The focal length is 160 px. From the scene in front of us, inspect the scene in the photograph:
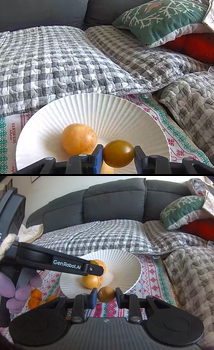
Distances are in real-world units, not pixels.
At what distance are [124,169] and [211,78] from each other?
1.089 ft

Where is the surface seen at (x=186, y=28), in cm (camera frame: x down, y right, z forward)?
(-19.0, 23.5, 41.3)

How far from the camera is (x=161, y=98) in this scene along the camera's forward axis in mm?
333

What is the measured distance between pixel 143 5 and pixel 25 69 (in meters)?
0.457

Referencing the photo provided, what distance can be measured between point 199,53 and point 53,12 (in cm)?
62.9

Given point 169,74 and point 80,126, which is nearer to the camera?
point 80,126

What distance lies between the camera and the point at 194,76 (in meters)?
0.353

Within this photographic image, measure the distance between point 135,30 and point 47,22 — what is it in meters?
0.412

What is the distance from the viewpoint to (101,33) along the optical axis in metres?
0.650

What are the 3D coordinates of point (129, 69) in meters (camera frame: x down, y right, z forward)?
(-0.047, 0.059, 0.411)

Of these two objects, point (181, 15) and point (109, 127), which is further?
point (181, 15)

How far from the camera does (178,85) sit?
1.072ft

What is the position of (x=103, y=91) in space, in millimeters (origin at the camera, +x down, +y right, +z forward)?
(8, -7, 307)

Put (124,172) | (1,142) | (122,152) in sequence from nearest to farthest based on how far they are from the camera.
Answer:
1. (122,152)
2. (124,172)
3. (1,142)

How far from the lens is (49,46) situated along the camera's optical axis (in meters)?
0.428

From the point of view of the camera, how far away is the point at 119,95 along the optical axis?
0.307 meters

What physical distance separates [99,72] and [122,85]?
0.196 feet

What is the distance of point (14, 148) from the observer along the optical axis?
0.209m

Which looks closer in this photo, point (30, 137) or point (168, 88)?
point (30, 137)

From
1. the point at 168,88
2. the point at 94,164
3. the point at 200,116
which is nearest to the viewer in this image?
the point at 94,164

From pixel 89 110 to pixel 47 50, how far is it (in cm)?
22.4

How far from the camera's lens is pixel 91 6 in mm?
715

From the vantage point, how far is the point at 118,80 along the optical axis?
0.324 m
